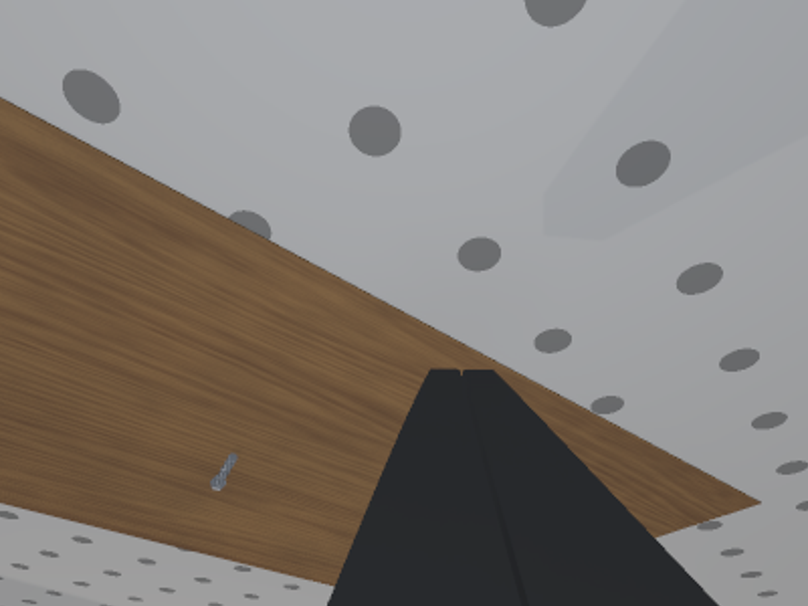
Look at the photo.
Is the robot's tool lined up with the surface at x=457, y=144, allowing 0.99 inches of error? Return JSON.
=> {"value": false}
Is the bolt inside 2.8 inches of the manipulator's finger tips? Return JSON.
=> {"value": false}
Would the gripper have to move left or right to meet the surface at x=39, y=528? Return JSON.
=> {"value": "left"}
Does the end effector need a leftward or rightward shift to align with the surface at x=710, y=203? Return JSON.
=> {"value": "right"}
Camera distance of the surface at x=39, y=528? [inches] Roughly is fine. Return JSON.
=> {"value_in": 12}
